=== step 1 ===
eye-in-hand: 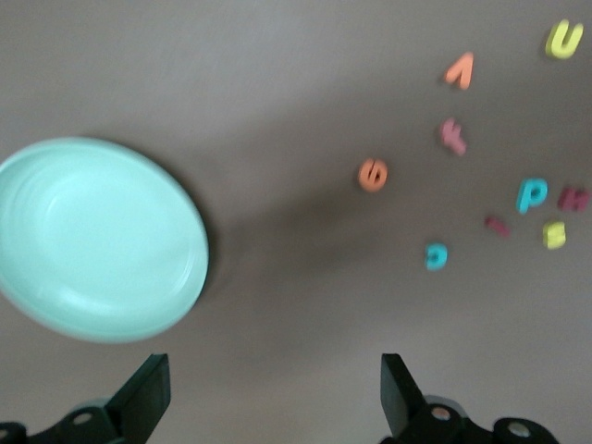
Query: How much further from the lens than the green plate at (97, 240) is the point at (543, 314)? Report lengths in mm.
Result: About 74 mm
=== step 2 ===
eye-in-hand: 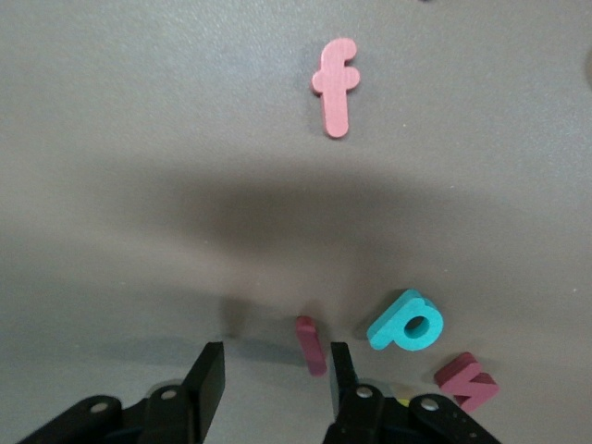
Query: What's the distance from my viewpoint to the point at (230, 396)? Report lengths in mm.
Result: About 171 mm
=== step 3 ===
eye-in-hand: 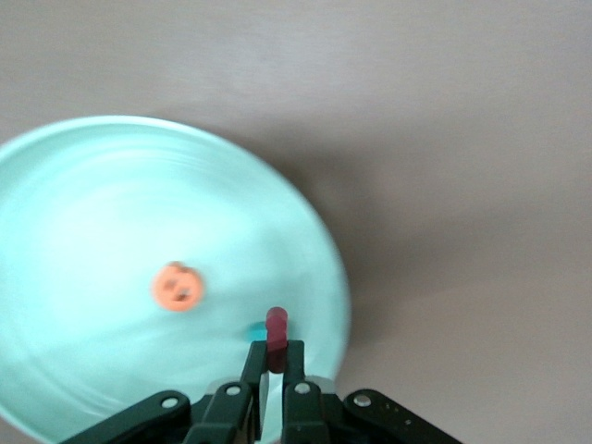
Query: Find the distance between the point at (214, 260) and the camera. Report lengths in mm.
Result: About 189 mm
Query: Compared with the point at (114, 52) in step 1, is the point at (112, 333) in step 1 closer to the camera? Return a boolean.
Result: False
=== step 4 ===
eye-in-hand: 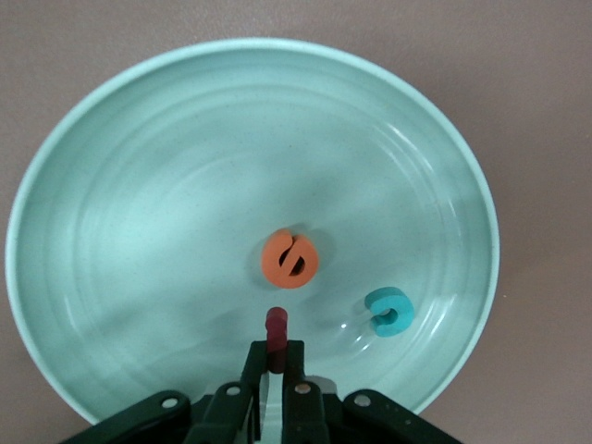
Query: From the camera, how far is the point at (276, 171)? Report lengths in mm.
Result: About 150 mm
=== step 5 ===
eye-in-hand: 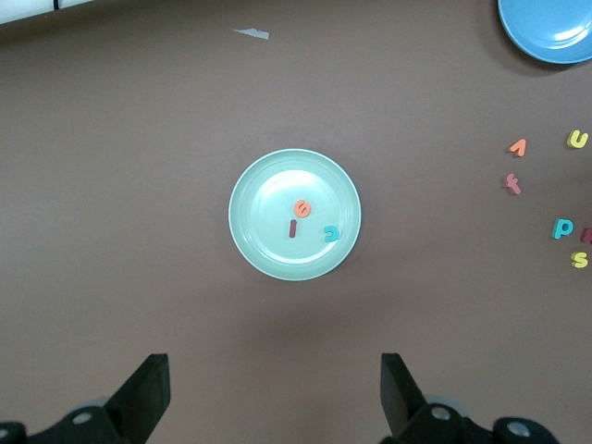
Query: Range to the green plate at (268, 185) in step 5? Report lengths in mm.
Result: About 549 mm
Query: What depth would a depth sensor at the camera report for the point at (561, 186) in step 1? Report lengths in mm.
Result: About 355 mm
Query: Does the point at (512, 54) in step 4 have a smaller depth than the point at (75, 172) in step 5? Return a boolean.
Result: True
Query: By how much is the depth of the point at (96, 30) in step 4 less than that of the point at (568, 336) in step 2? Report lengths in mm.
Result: 43 mm
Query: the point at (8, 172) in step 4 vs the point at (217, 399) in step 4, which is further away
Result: The point at (8, 172) in step 4
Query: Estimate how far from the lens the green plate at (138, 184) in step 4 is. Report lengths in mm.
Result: About 144 mm
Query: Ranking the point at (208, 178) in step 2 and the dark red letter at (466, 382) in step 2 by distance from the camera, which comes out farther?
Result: The dark red letter at (466, 382) in step 2
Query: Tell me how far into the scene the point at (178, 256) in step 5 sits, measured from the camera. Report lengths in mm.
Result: About 563 mm
